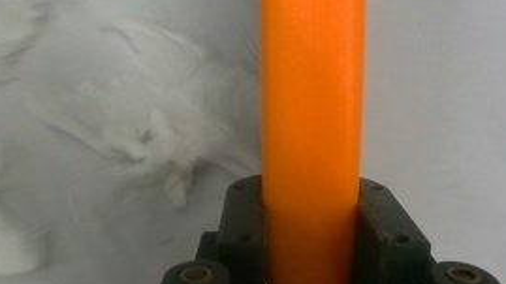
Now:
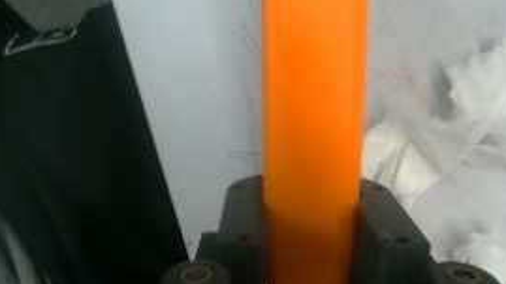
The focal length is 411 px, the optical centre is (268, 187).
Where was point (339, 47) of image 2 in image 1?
moved
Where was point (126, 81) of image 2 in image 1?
out of view
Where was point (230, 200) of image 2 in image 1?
on the gripper
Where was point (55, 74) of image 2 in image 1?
out of view
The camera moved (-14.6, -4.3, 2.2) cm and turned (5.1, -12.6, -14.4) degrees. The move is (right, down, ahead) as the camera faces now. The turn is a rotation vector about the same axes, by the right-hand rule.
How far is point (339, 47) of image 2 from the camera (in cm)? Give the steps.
In image 1: it moved, so can't triangulate
Depth: about 8.0 cm
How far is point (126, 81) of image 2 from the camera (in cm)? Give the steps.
In image 1: out of view, so can't triangulate
Depth: about 26.8 cm
